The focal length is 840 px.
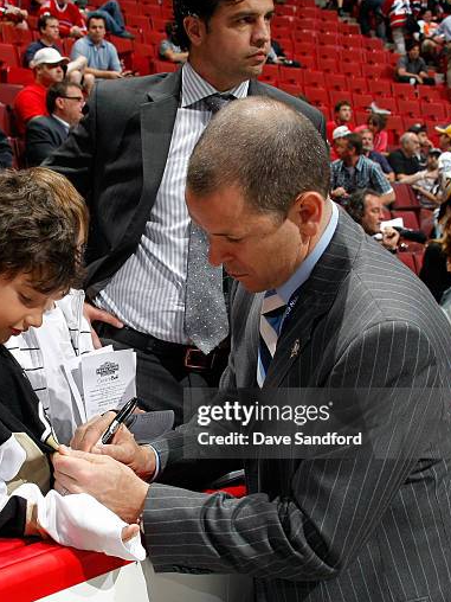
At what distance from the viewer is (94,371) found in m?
1.56

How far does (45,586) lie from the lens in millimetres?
1057

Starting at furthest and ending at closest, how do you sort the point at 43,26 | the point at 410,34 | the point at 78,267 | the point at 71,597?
the point at 410,34, the point at 43,26, the point at 78,267, the point at 71,597

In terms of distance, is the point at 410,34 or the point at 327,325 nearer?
the point at 327,325

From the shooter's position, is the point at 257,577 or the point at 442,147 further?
the point at 442,147

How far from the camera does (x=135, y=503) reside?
49.2 inches

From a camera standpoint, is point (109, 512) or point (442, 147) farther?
point (442, 147)

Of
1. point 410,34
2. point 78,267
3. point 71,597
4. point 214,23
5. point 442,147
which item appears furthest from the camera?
point 410,34

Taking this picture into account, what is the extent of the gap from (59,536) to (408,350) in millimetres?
530

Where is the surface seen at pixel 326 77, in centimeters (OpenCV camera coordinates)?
(132, -292, 1107)

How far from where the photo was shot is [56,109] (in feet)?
16.7

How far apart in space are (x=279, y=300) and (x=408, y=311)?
0.75 feet

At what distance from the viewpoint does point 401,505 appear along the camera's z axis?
3.90 feet

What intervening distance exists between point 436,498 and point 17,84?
6322mm

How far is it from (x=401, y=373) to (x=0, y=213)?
25.9 inches

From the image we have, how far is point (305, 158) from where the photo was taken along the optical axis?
1187 millimetres

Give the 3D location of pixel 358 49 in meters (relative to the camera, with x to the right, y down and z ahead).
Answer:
(2.00, -3.80, 12.81)

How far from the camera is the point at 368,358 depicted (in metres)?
1.14

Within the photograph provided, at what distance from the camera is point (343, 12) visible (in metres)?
15.1

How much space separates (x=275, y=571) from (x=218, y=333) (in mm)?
782

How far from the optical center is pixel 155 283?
6.43ft

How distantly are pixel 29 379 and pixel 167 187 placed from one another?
0.65 meters

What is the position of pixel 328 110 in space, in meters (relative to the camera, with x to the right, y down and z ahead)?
(1.24, -2.29, 10.19)
